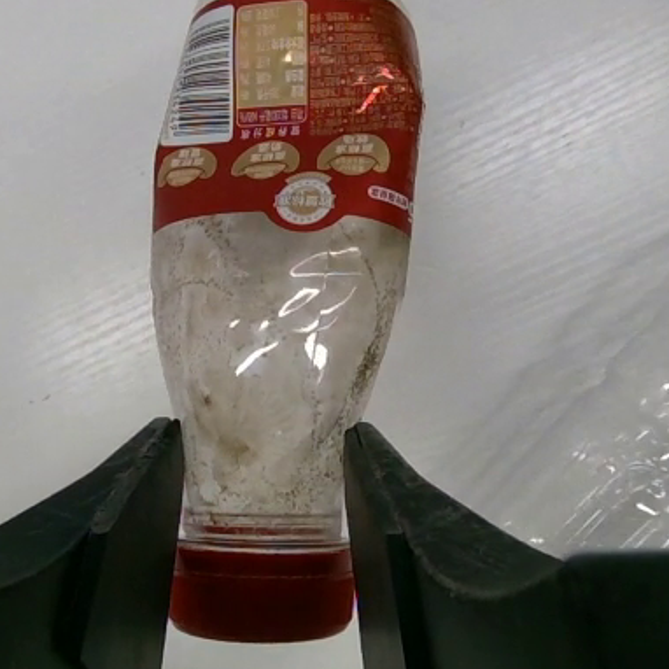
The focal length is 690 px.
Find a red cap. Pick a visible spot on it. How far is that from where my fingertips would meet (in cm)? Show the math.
Where the fingertips would meet: pixel (266, 429), depth ≈ 14.9 cm
Red cap: pixel (232, 594), depth ≈ 13.2 cm
Ahead = object depth - fingertip depth = 13.2 - 14.9 = -1.7 cm
Right of the fingertips ≈ -0.6 cm
Down from the fingertips ≈ 3.0 cm
Distance = √(ahead² + right² + down²) = √((-1.7)² + (-0.6)² + 3.0²) = 3.5 cm
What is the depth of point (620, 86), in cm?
25.4
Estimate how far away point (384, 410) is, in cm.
27.4
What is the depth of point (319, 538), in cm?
13.6
